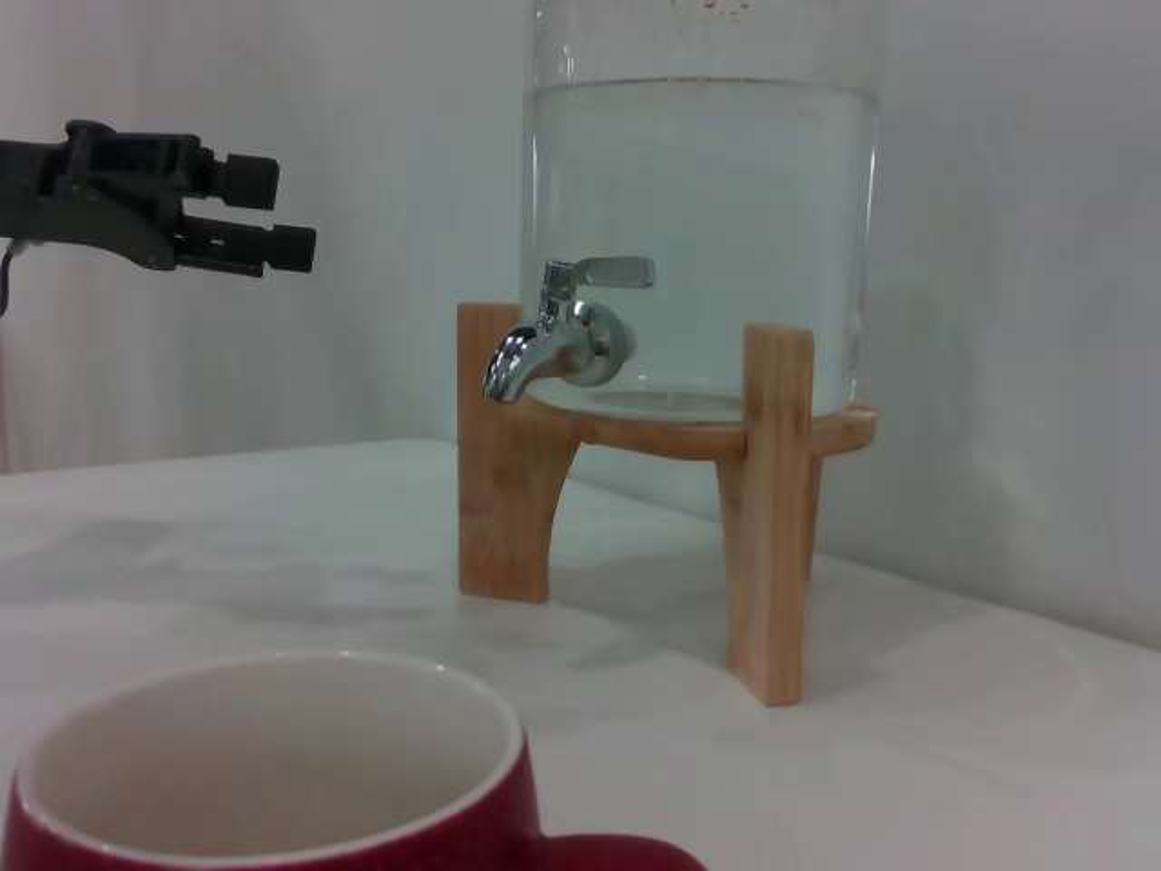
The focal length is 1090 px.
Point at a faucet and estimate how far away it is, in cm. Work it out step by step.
Position in the image: (565, 334)
Edges: (539, 310), (624, 362)
Size in the image = √((624 − 539)² + (362 − 310)²) = 100 px
Real size ≈ 4.0 cm
Depth = focal length × real size / size in the image = 1090 × 4.0 / 100 = 43.6 cm
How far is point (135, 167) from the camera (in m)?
0.40
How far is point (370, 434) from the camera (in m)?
0.95
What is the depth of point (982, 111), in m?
0.55
